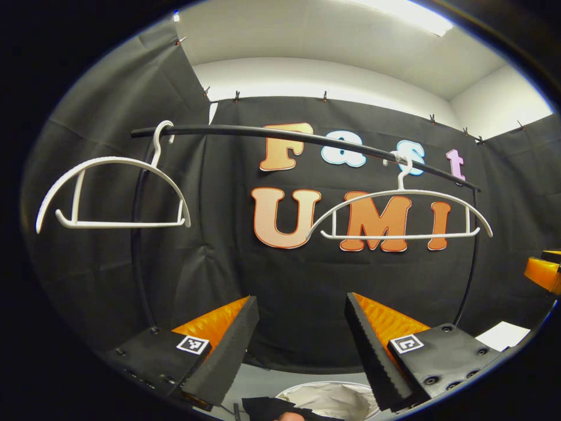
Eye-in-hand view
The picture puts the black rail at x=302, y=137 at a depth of 30.2 cm.
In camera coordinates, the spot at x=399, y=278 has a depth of 72.1 cm.
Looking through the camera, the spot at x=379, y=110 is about 89.4 cm away.
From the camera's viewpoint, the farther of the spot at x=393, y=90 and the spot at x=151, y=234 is the spot at x=393, y=90.
